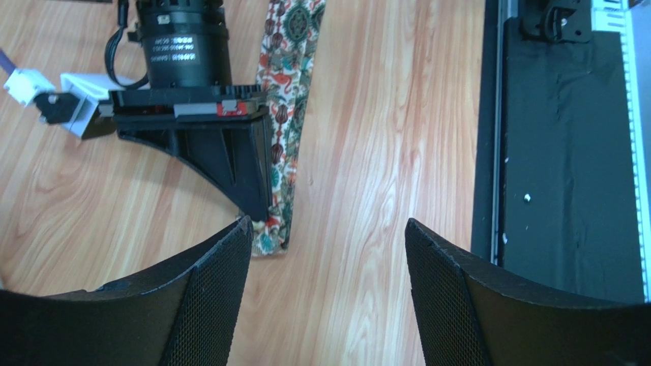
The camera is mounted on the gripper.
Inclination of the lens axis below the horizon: 75°
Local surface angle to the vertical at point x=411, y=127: 90°
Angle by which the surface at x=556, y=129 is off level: 3°
